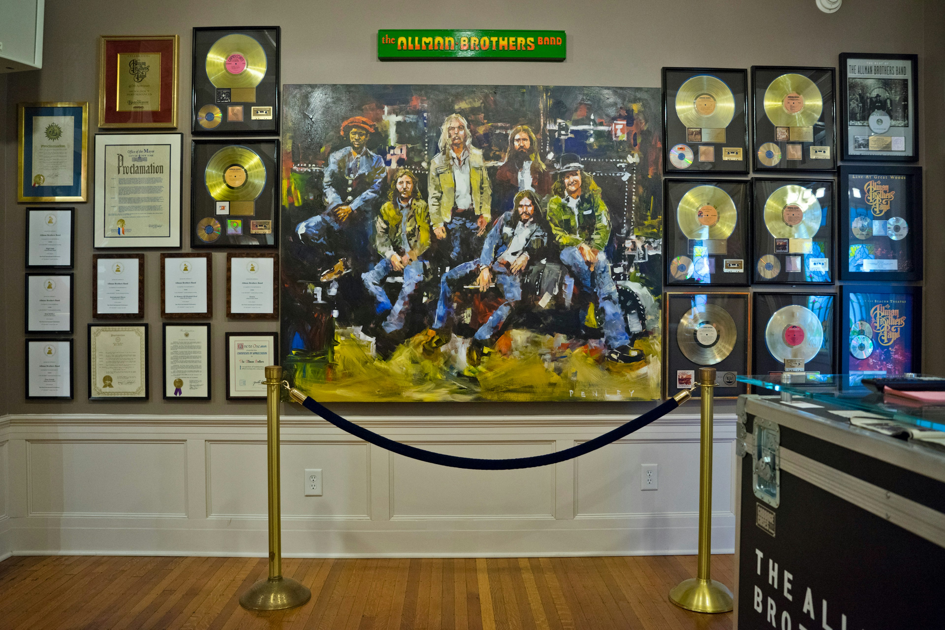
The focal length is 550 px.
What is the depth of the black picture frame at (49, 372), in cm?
310.7
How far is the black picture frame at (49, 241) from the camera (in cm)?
309.6
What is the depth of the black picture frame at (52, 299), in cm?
310.4
